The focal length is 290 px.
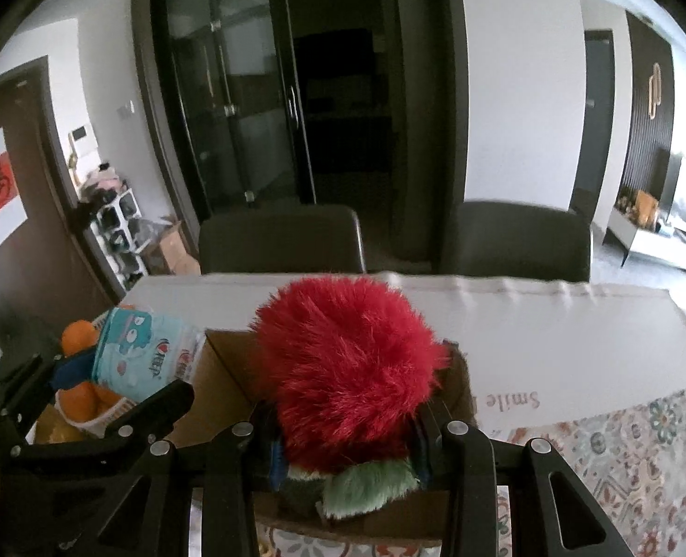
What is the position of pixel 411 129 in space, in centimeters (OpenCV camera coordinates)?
(32.9, -74.2, 124.8)

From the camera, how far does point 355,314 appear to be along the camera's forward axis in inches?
3.63

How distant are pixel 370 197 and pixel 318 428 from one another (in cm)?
155.0

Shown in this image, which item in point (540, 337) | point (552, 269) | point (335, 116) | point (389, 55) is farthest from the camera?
point (335, 116)

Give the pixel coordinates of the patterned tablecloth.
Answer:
(623, 450)

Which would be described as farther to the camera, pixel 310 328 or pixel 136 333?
pixel 136 333

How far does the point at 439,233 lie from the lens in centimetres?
156.6

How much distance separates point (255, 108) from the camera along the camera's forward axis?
46.36 inches

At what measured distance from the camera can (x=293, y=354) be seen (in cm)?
9.0

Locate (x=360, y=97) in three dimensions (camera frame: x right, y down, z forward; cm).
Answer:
(8.2, -89.9, 121.3)

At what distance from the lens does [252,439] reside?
73mm

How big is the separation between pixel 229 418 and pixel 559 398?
0.424 m

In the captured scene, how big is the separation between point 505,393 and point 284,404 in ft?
1.123

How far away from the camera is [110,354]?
0.400ft

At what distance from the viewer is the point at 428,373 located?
0.299 ft

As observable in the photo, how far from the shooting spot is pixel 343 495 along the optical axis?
81mm

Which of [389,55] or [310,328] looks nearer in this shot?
[310,328]

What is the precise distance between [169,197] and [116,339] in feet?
5.429
